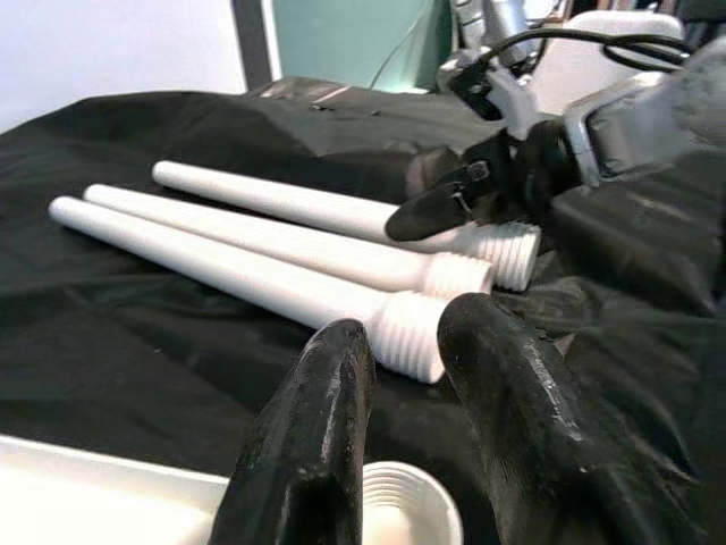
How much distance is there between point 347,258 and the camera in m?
0.31

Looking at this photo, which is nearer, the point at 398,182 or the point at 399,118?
the point at 398,182

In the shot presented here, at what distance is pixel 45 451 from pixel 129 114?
1.377 ft

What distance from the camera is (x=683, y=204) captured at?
390mm

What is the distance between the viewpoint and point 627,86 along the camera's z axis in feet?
0.87

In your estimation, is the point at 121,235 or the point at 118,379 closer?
the point at 118,379

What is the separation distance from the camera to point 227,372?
0.26 meters

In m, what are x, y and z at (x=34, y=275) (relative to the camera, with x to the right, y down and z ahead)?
(-0.241, 0.001, 0.328)

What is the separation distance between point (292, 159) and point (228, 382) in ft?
0.85

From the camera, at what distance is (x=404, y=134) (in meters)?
0.48

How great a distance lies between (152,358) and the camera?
267 mm

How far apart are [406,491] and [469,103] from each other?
0.773ft

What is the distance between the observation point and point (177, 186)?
1.411 feet

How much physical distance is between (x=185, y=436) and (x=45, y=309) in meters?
0.15

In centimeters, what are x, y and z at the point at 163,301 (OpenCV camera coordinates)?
(-13.8, 1.9, 31.0)

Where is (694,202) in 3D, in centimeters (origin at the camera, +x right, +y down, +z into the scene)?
(28.3, -6.1, 39.2)

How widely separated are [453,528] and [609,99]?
24.8 cm

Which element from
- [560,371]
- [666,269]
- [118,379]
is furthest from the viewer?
[666,269]

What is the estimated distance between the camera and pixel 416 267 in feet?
0.96

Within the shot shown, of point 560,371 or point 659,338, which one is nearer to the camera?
point 560,371

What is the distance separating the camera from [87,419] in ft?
0.76

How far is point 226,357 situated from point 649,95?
0.934ft

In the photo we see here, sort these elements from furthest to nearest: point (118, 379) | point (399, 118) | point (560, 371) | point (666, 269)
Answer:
point (399, 118)
point (666, 269)
point (118, 379)
point (560, 371)
